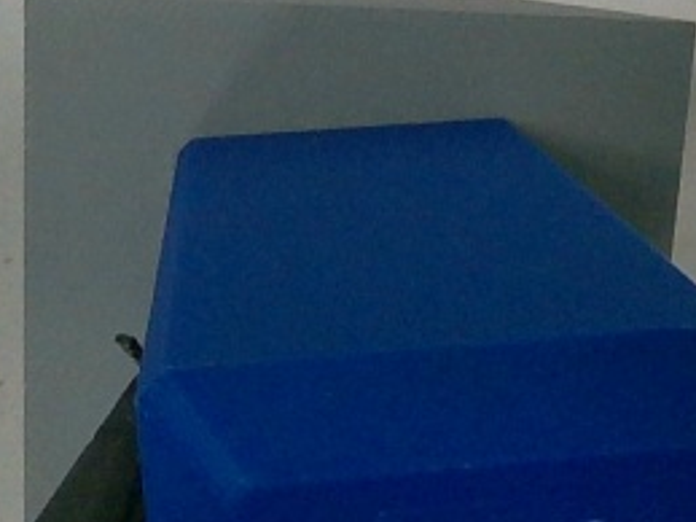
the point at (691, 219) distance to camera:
9 in
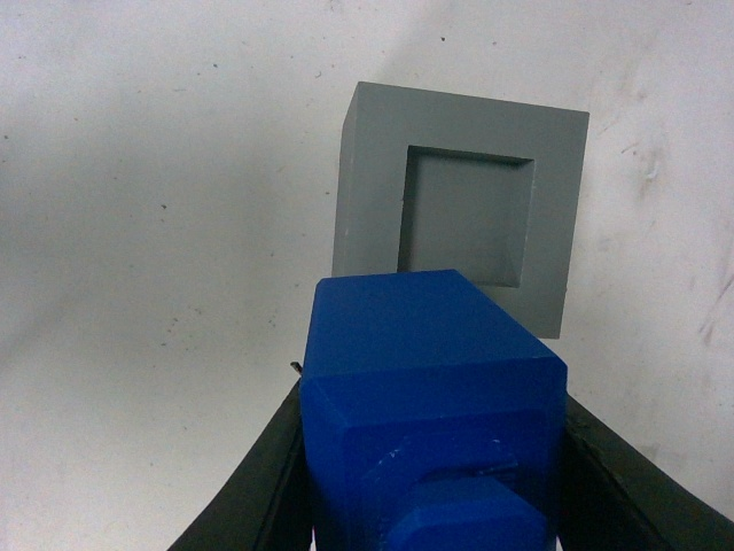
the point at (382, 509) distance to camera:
3 in
